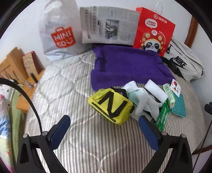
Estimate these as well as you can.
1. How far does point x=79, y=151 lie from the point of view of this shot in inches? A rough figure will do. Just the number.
6
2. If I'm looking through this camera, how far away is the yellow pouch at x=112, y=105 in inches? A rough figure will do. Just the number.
8
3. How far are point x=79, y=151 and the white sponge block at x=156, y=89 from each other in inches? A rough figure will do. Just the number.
10
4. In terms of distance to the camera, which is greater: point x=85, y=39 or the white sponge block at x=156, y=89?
point x=85, y=39
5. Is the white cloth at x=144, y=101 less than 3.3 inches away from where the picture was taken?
no
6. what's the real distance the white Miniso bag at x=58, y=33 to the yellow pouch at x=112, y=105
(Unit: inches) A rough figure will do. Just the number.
12
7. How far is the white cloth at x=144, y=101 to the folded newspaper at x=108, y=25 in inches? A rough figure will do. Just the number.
14
